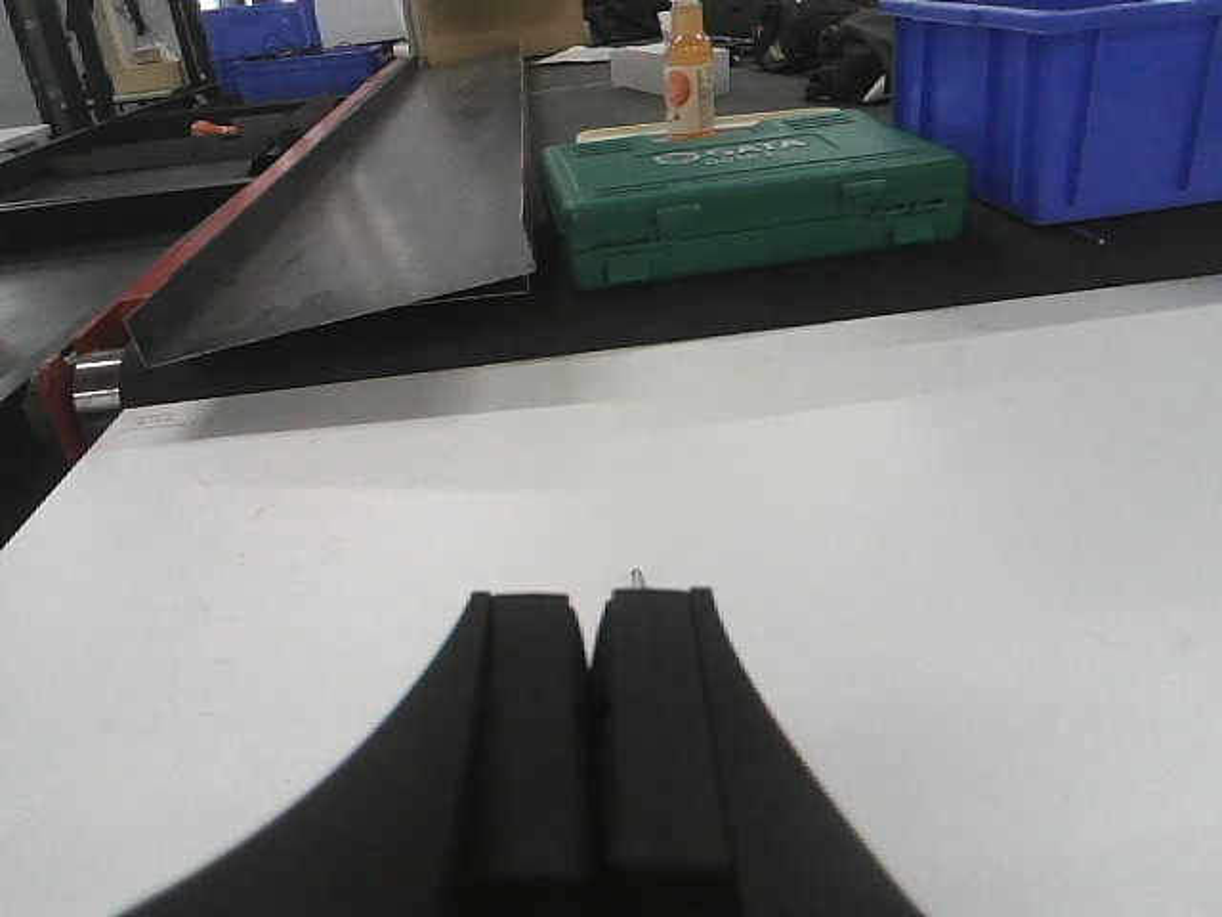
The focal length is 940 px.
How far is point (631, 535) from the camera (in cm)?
52.6
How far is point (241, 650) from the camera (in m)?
0.47
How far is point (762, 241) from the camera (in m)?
0.79
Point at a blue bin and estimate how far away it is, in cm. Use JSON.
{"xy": [1060, 98], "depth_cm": 76.7}
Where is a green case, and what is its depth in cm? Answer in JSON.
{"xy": [755, 191], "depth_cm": 77.4}
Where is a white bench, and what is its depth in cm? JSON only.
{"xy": [955, 497], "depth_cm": 52.8}
